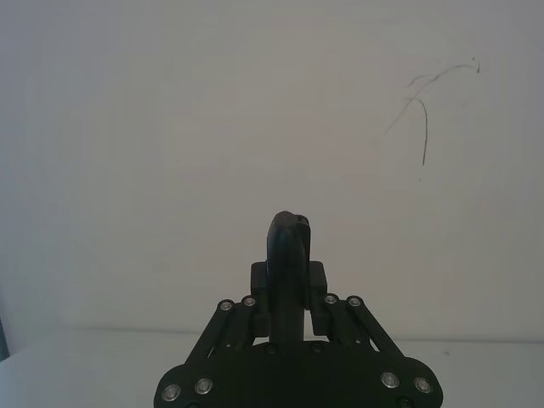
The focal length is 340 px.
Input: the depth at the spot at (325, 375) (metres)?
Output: 0.107 m
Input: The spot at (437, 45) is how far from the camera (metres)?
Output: 0.510 m
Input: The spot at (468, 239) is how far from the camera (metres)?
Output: 0.575 m
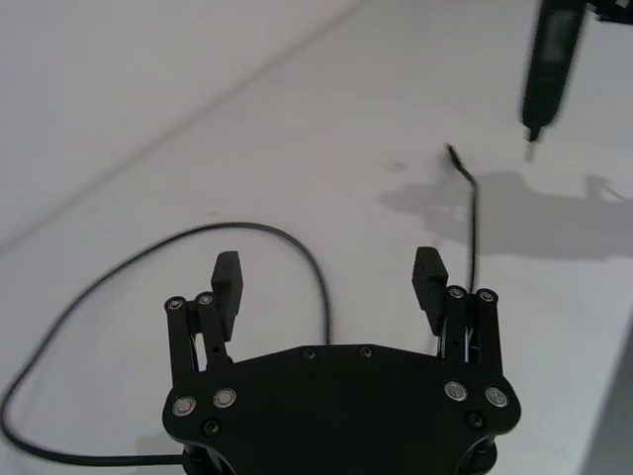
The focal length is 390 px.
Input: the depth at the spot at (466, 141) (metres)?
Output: 0.469 m
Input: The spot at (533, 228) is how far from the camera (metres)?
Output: 0.356 m
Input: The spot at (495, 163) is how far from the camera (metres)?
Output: 0.428 m
